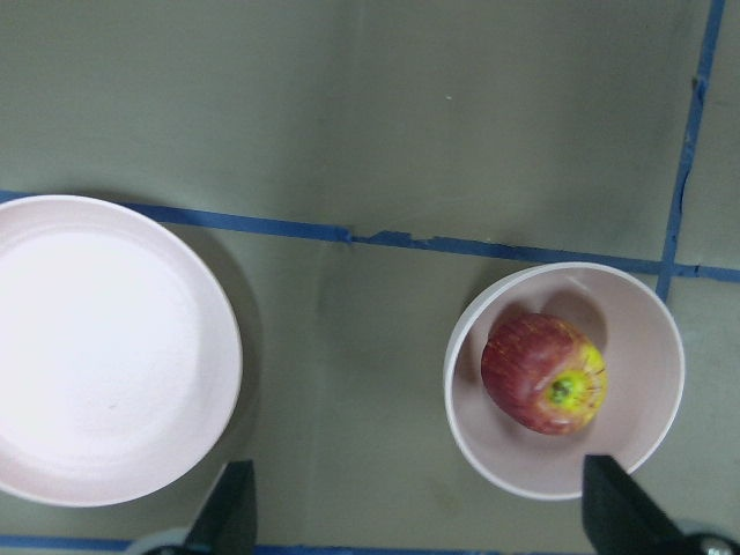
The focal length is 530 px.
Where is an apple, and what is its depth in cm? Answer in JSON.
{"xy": [544, 370], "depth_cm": 32.8}
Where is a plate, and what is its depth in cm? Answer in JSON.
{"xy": [121, 346], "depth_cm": 35.1}
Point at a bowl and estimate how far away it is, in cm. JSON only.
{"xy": [609, 305], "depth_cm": 35.4}
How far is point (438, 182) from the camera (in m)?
0.36
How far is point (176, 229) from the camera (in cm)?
34.5
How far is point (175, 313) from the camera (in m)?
0.35
